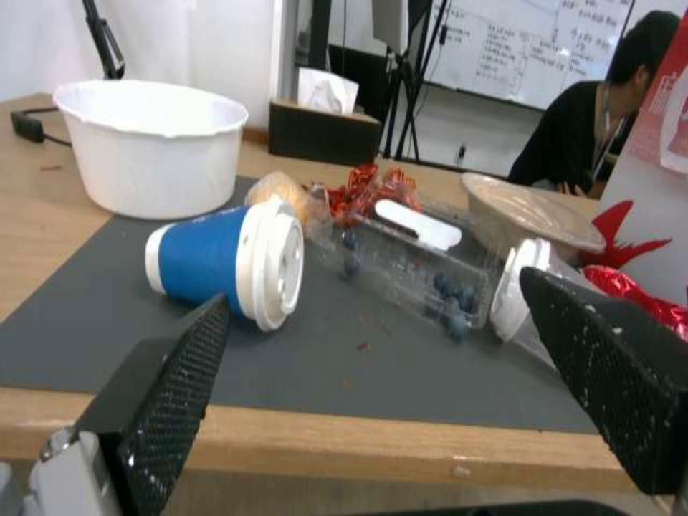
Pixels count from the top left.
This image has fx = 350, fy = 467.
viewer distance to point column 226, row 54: 70 centimeters
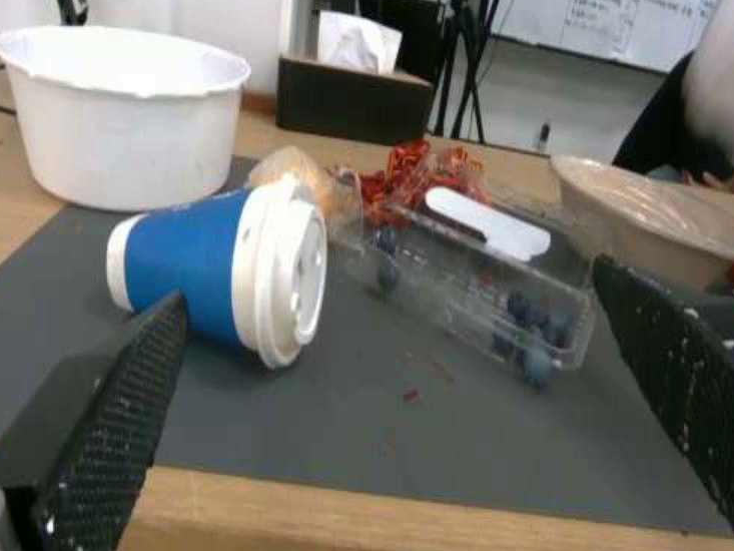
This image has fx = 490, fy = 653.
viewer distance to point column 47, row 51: 47 centimeters
